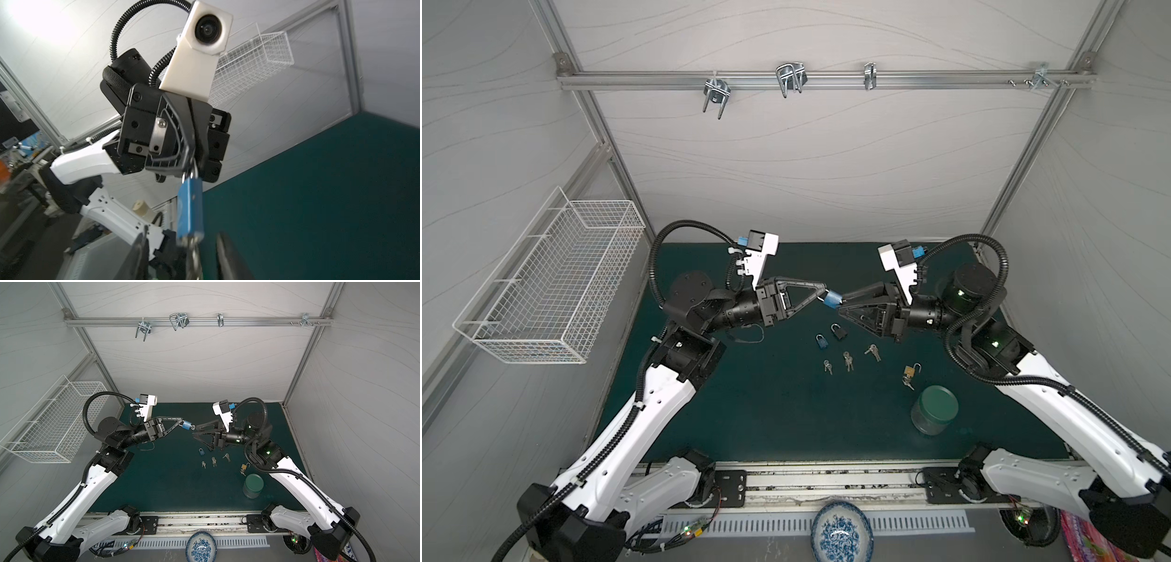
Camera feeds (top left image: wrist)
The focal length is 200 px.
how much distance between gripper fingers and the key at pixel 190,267 roughly 0.012 m
